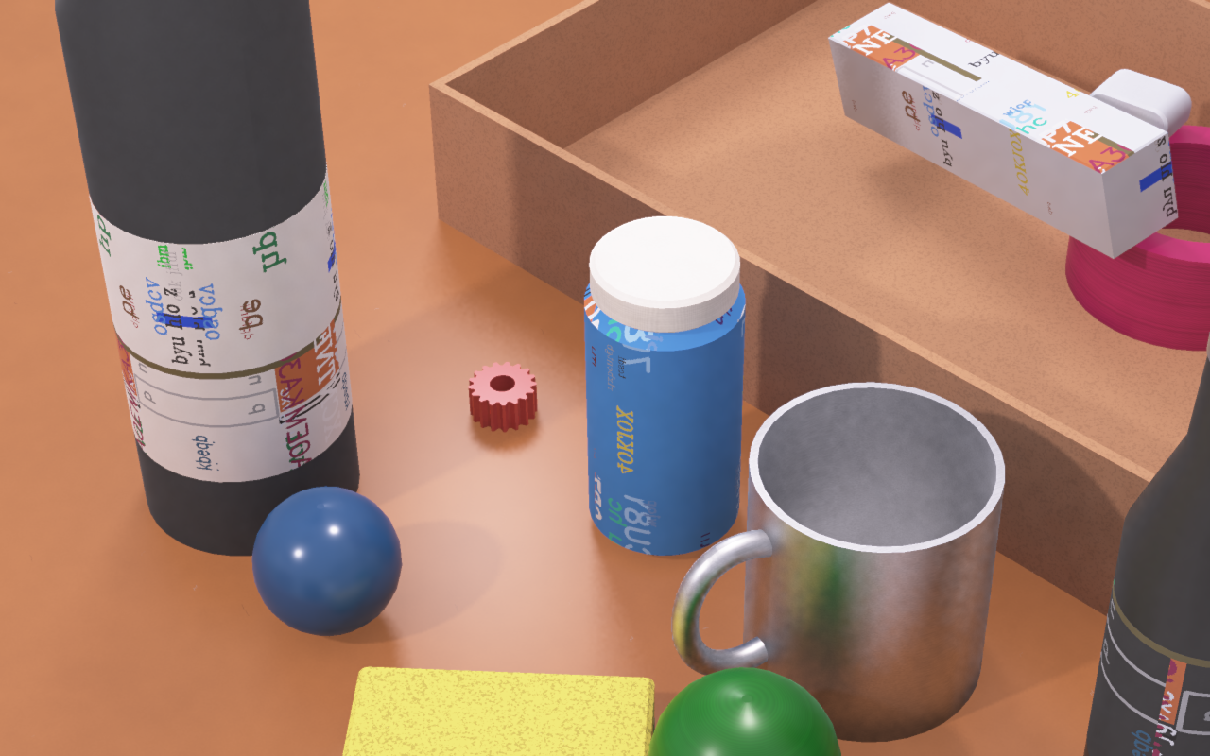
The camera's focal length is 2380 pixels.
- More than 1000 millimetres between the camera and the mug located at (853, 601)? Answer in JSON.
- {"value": false}
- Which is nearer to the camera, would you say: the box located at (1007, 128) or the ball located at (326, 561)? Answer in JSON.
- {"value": "ball"}
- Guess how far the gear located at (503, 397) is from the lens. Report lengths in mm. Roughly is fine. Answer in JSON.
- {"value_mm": 999}
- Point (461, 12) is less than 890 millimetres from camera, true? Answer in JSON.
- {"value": false}
